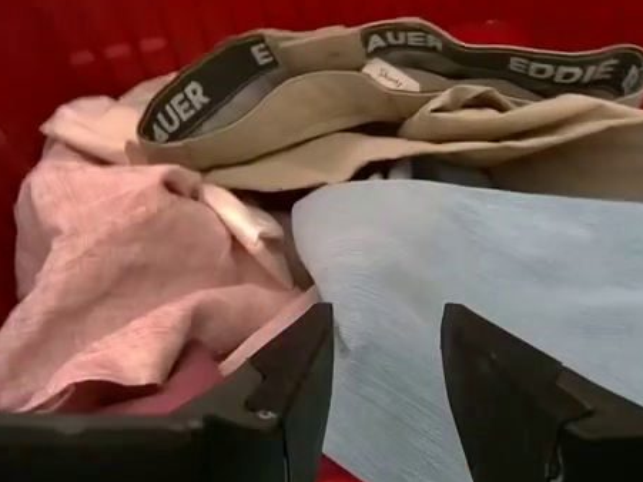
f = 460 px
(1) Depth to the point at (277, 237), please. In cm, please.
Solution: 31.4 centimeters
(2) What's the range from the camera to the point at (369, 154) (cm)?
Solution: 31.4 centimeters
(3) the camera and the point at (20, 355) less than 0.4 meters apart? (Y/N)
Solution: Y
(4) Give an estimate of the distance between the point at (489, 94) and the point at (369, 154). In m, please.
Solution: 0.084 meters
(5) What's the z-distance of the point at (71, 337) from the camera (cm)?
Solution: 22.4 centimeters
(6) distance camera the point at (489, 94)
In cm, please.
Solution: 28.6 centimeters
